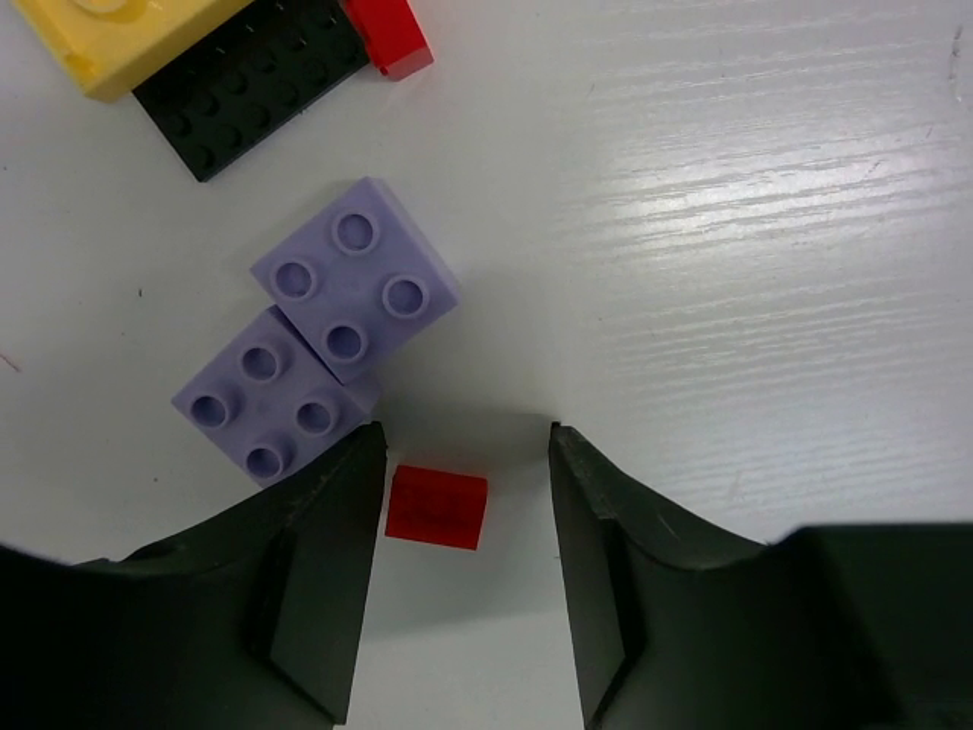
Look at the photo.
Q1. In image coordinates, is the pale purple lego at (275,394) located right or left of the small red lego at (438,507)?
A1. Left.

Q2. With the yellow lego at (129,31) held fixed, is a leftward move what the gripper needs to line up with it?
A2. Yep.

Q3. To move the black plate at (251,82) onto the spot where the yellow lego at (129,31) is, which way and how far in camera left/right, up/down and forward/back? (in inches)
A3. Left 0.7 inches, up 0.1 inches, back 0.5 inches.

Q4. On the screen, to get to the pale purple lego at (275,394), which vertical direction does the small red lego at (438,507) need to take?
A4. Up.

